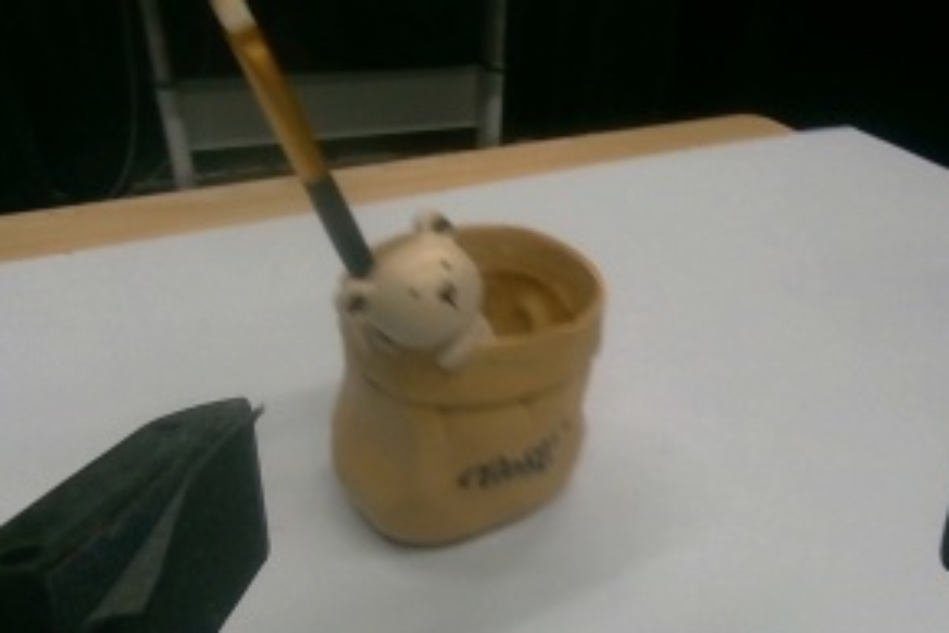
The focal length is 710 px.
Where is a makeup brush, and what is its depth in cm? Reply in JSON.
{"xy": [275, 92], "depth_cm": 15.3}
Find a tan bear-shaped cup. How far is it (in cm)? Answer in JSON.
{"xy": [458, 429], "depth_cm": 19.5}
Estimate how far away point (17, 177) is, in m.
1.384
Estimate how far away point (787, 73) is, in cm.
143.0
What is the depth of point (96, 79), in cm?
144.6
